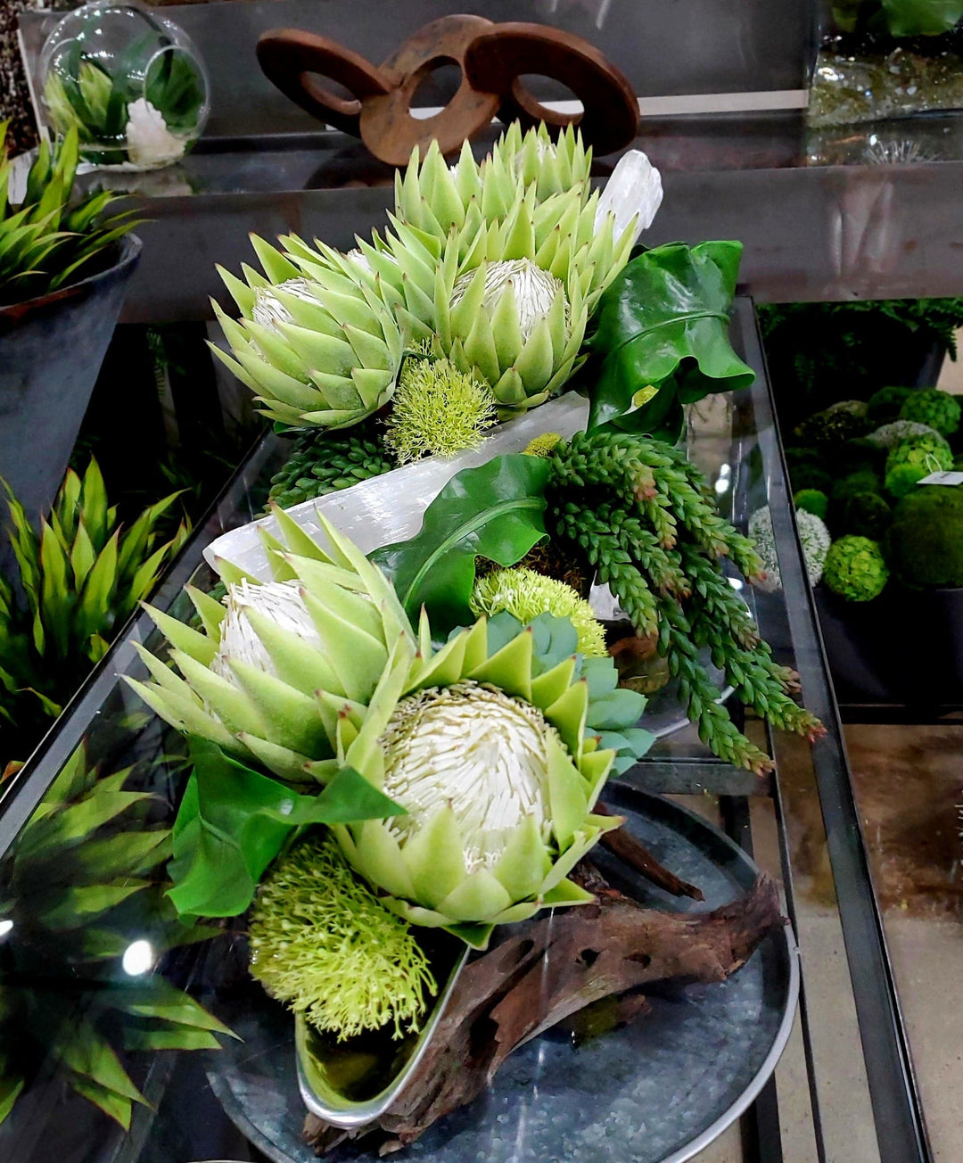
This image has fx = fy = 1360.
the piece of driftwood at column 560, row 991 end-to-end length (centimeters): 32
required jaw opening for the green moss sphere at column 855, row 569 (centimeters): 10
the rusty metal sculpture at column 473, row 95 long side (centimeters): 43
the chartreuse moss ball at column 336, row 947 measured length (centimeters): 11
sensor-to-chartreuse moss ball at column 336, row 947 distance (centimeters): 72
